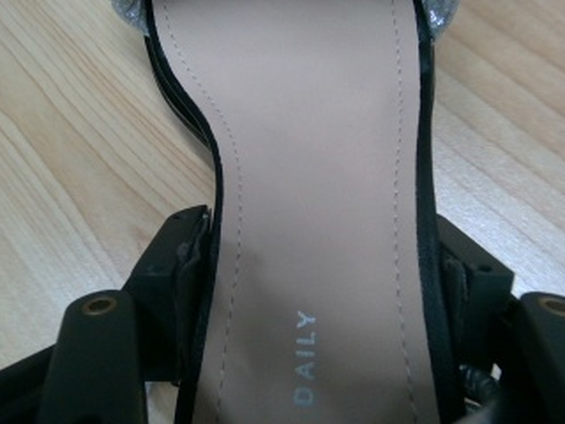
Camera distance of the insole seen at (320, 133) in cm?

8.7 centimeters

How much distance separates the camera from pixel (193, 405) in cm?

7.1 centimeters

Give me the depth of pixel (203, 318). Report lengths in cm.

7.7 centimeters

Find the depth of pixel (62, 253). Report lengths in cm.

13.6 centimeters

